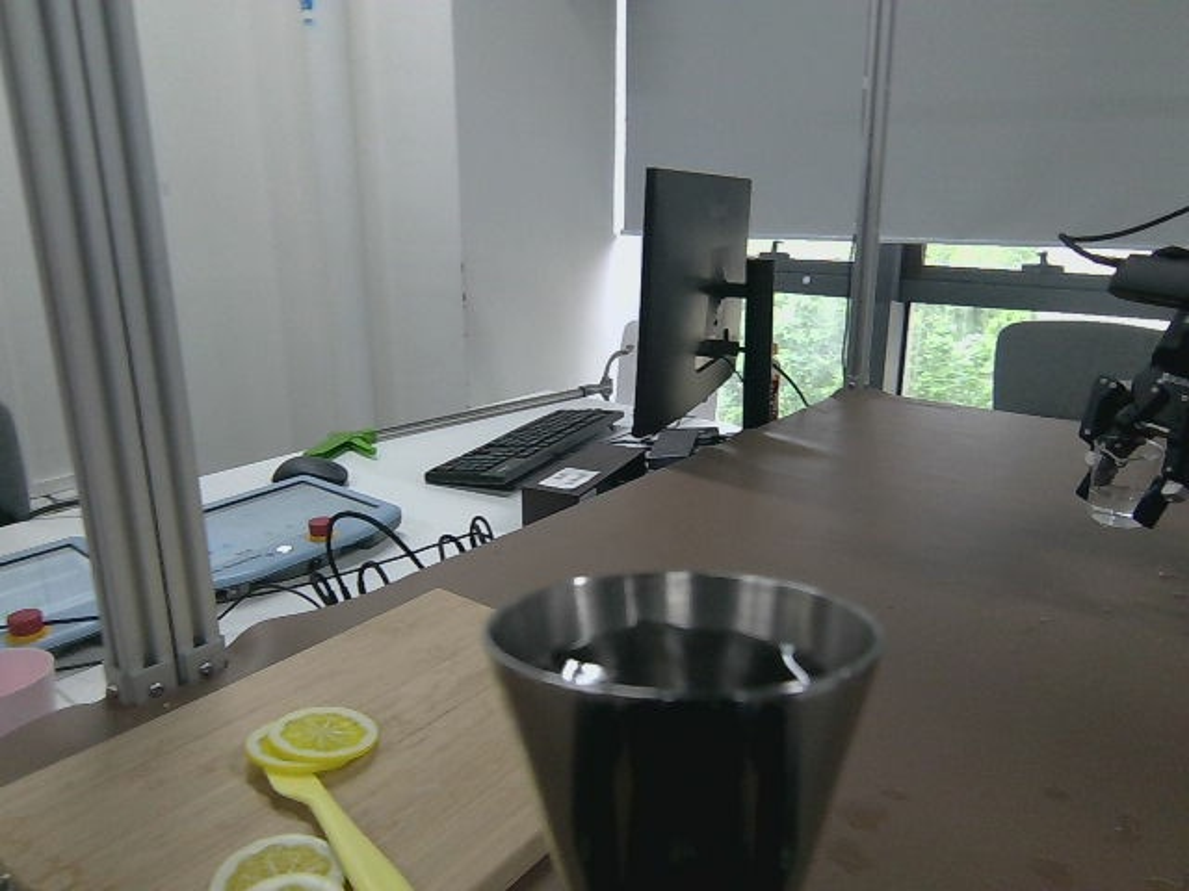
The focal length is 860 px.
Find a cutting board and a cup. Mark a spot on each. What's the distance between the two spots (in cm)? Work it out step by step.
Cutting board: pixel (145, 808), depth ≈ 42.9 cm
Cup: pixel (688, 704), depth ≈ 8.4 cm
Difference in the image plane ≈ 27.9 cm
Depth difference = 42.9 - 8.4 = 34.5 cm
Straight-line distance = √(difference in the image plane² + depth difference²) = √(27.9² + 34.5²) = 44.4 cm
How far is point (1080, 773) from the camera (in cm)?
49.1
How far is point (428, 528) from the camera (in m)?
1.101
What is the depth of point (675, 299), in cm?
107.7
